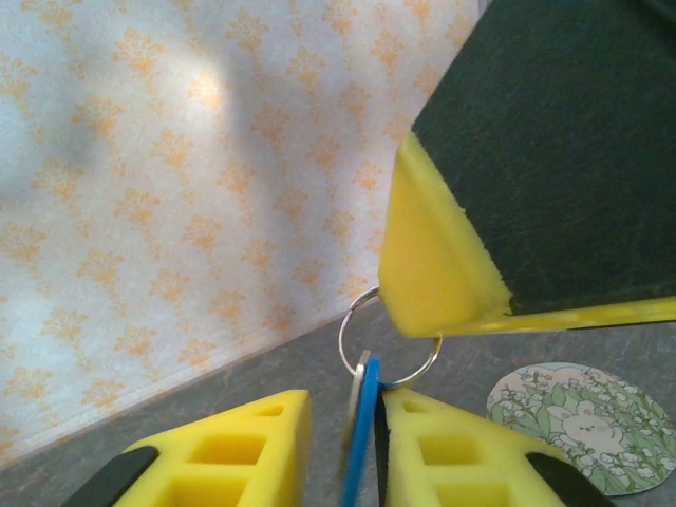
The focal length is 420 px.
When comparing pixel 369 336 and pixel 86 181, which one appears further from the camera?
pixel 369 336

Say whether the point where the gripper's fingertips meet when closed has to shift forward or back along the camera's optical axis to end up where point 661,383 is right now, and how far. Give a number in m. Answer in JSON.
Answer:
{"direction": "forward", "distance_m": 0.384}

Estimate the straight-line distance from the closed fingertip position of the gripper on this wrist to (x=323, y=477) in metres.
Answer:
0.42

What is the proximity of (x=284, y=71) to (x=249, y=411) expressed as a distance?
600 mm

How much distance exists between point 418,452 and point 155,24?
0.60 m

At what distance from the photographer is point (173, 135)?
1.845 feet

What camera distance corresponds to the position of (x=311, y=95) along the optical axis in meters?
0.63

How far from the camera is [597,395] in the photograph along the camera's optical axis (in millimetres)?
476

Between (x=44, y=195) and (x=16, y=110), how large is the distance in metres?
0.10

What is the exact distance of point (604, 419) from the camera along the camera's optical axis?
1.464 ft

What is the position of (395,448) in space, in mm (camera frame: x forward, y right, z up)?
(66, 10, -31)

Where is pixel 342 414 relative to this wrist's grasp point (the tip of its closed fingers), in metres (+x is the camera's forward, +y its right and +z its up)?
(0.440, 0.012, -0.172)

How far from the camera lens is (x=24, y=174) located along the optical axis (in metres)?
0.50

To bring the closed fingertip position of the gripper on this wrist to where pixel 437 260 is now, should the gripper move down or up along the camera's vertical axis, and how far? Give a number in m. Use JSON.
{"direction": "up", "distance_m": 0.034}

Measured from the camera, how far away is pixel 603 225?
4.9 cm

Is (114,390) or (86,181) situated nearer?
(86,181)

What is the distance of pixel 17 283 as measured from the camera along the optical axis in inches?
20.92

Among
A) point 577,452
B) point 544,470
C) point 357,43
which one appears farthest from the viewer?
point 357,43

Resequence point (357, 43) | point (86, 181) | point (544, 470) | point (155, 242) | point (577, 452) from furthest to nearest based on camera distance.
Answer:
point (357, 43) → point (155, 242) → point (86, 181) → point (577, 452) → point (544, 470)

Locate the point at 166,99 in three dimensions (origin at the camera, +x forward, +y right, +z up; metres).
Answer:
(0.546, -0.220, 0.205)

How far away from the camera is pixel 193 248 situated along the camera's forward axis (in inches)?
24.29

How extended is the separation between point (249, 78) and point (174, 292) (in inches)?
12.96

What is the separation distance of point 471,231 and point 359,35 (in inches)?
25.90

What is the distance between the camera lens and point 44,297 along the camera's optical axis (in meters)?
0.55

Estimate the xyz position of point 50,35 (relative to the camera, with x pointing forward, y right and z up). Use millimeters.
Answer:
(476, -327, 254)

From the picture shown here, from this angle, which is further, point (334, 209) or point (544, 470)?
point (334, 209)

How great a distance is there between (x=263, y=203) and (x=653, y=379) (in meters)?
0.56
